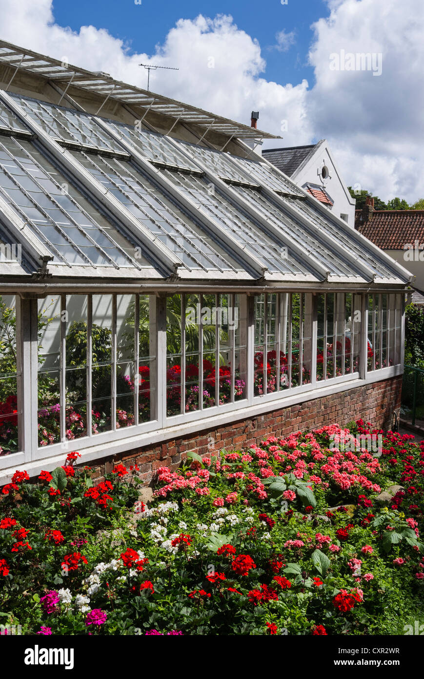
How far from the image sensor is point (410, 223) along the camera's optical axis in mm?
34406

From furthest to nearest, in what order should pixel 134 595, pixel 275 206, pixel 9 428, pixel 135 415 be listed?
pixel 275 206
pixel 135 415
pixel 9 428
pixel 134 595

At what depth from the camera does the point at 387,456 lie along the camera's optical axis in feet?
31.8

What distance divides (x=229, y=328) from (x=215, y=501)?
3.00 m

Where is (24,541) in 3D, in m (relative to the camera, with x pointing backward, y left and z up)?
(-5.15, 1.68, -1.81)

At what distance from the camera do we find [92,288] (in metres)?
6.30

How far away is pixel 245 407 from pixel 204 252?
2.52 meters

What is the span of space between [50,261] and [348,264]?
26.3 ft

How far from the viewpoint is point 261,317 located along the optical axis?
10914mm

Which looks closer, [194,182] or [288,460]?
[288,460]

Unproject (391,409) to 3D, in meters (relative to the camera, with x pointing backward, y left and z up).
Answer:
(-14.08, -4.39, -1.72)

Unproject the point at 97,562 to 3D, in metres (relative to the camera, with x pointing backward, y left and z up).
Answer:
(-5.37, 1.07, -2.08)

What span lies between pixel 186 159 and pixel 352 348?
525 cm

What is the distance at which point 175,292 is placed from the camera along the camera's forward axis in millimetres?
7578

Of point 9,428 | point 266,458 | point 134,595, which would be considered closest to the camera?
point 134,595

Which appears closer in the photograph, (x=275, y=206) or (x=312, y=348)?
(x=312, y=348)

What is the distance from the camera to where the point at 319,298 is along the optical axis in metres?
11.2

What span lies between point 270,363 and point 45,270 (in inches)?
199

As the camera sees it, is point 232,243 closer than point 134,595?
No

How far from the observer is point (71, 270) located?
19.9 ft

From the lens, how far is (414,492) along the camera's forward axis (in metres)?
7.45

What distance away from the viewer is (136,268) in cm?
697

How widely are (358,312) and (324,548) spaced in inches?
297
